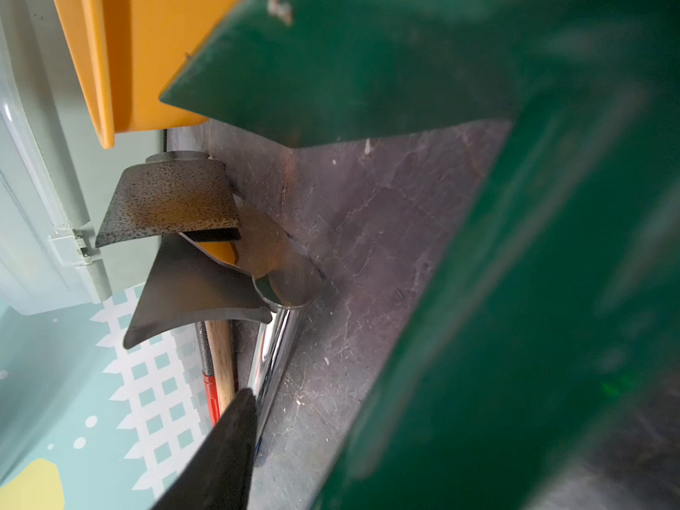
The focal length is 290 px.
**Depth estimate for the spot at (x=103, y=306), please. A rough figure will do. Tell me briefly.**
It's 66 centimetres away.

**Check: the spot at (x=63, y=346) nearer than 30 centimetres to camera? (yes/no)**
No.

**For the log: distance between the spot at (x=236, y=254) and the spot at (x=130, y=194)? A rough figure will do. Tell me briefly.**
Looks like 8 centimetres.

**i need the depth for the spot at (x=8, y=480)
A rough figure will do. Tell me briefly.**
Maybe 49 centimetres.

